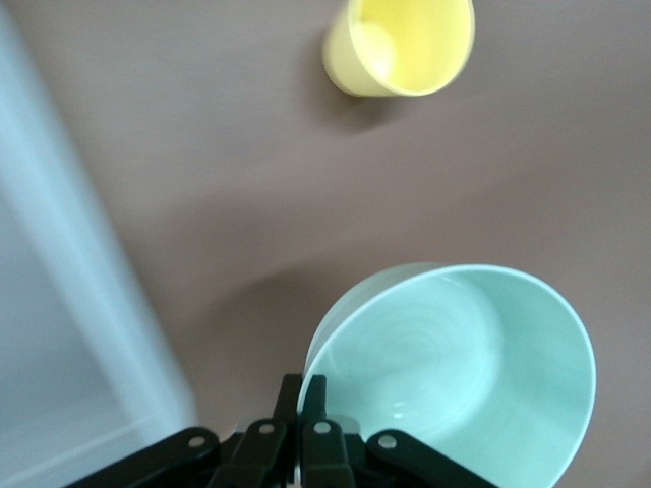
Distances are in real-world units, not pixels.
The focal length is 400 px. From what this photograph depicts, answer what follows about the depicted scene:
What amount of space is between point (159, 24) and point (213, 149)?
83 millimetres

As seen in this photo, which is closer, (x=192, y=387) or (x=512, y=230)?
(x=192, y=387)

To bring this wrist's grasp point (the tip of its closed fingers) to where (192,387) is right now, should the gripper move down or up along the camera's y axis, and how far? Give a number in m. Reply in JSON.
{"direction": "down", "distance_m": 0.050}

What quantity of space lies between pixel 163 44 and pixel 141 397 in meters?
0.255

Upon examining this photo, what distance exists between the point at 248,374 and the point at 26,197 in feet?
0.664

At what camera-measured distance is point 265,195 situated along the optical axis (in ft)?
0.972

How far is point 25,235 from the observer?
0.833ft

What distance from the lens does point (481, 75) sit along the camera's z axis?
0.325m

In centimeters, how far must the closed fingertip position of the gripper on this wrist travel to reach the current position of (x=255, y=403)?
19.2

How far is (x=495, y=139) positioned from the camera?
34.4 cm

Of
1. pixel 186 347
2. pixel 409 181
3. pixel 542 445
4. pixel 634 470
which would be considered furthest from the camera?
pixel 634 470

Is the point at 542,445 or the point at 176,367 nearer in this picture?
the point at 542,445

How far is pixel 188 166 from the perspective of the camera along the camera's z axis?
0.901ft

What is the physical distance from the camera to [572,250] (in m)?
0.401

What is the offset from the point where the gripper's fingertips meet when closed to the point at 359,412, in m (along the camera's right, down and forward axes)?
(0.025, 0.018, 0.027)

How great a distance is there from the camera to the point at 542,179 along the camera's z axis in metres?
0.369

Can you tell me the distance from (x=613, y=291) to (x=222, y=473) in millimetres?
486

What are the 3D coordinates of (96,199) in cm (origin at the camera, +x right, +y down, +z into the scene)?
(-15.6, -3.3, 26.2)

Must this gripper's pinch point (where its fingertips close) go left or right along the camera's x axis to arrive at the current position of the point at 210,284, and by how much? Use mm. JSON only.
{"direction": "left", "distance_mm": 80}

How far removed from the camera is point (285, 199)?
30.1 centimetres

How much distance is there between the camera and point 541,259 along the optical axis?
0.392m

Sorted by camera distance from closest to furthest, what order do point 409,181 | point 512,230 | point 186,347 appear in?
point 186,347 < point 409,181 < point 512,230

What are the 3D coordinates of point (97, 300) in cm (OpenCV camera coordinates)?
(-16.3, 3.7, 27.5)

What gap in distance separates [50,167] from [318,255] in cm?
19.3

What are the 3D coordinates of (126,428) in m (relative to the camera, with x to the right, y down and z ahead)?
(-0.158, 0.141, 0.305)

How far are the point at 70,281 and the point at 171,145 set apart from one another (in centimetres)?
11.5

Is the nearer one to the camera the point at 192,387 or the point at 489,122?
the point at 192,387
